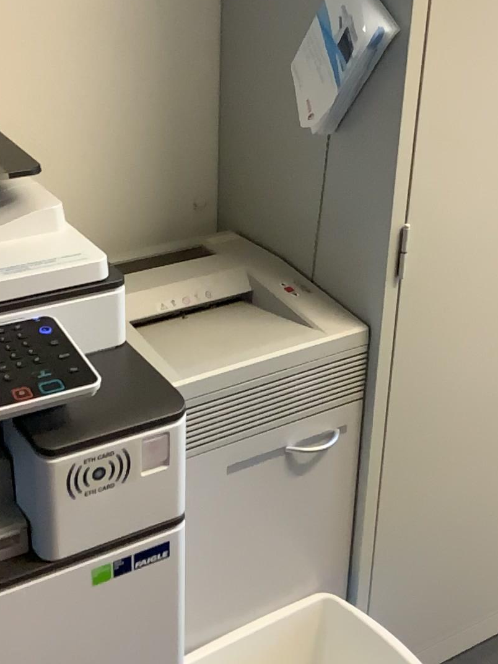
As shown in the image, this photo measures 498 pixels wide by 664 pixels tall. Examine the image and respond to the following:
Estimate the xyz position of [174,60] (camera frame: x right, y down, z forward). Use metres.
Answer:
(-0.14, -0.49, 1.76)

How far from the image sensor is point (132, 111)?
1749 mm

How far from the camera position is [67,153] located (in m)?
1.71

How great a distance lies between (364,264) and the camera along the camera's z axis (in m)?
1.55

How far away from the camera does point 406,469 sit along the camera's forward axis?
5.81 feet

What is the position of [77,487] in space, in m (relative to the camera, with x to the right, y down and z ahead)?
(-0.19, 0.17, 1.12)

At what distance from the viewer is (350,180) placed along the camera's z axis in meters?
1.54

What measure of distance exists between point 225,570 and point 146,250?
0.60 meters

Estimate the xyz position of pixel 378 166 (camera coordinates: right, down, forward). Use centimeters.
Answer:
(19, -25, 147)

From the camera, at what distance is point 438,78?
4.72 ft

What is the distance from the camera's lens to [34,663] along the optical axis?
118 centimetres

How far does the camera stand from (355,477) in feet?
5.64

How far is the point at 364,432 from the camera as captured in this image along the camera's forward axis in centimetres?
168

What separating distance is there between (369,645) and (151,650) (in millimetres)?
542
